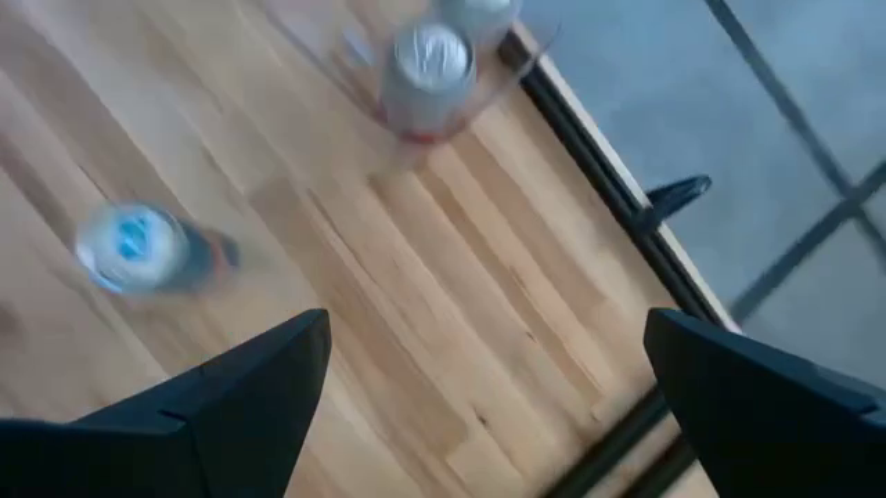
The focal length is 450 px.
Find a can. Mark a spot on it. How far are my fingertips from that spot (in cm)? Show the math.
Where the fingertips would meet: at (495, 326), depth ≈ 10.9 cm
Can: at (146, 253), depth ≈ 24.6 cm
Forward = object depth − fingertip depth = 24.6 − 10.9 = 13.7 cm
Right of the fingertips ≈ -17.9 cm
Down from the fingertips ≈ -1.6 cm
Distance = √(forward² + right² + down²) = √(13.7² + (-17.9)² + (-1.6)²) = 22.6 cm
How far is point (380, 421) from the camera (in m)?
0.391
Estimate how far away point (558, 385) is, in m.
0.427
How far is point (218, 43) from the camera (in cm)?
39.2
